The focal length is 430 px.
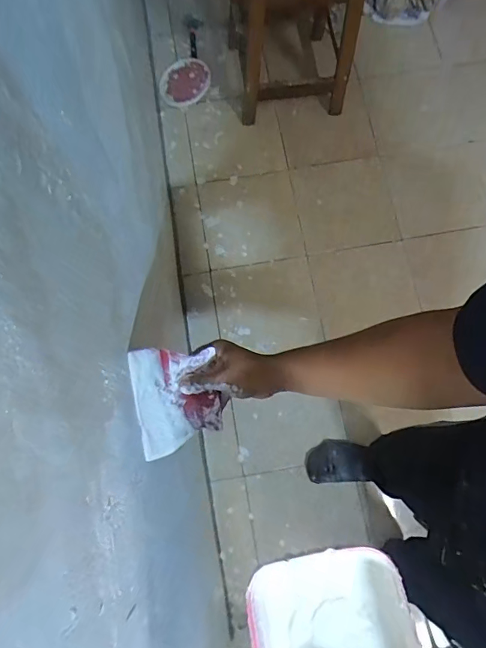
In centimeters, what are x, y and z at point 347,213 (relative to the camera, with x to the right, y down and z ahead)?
(30.8, -32.4, 127.4)

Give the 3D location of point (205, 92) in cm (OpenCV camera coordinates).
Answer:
(-12.2, -75.0, 140.5)

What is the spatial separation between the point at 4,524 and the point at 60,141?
0.31m

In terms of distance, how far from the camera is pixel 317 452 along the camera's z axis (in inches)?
44.76

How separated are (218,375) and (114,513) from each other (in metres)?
0.19

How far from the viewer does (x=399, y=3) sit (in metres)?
1.35

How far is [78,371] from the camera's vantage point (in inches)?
13.12

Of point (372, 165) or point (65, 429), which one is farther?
point (372, 165)

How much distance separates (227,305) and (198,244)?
0.689 ft

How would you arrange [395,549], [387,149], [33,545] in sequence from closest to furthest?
[33,545]
[395,549]
[387,149]

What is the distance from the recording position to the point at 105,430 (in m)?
0.38

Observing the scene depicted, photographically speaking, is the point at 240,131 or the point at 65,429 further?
the point at 240,131

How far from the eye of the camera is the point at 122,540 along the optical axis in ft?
1.19

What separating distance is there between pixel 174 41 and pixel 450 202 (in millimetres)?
1071

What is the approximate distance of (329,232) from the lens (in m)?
1.29

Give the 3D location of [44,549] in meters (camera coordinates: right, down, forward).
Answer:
(-0.108, 0.122, 0.235)

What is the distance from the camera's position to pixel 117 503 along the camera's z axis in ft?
1.19

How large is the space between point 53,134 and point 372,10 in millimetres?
1465

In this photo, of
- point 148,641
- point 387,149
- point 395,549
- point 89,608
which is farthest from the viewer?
point 387,149

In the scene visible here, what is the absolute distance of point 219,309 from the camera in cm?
126.8

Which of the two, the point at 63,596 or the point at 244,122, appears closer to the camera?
the point at 63,596

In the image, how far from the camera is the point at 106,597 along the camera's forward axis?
306 mm

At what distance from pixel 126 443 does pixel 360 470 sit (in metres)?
0.83
